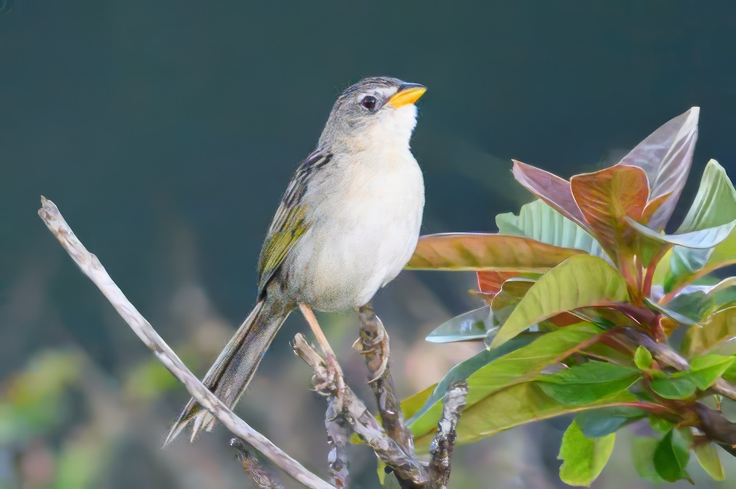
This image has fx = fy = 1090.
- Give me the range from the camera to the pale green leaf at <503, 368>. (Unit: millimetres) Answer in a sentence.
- The pale green leaf at <503, 368> sits 422 millimeters from the camera.
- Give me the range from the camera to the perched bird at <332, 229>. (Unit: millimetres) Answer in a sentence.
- The perched bird at <332, 229> sits 438 millimeters from the camera.
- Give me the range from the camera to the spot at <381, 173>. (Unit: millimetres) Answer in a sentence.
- The spot at <381, 173> sits 437 millimeters from the camera.
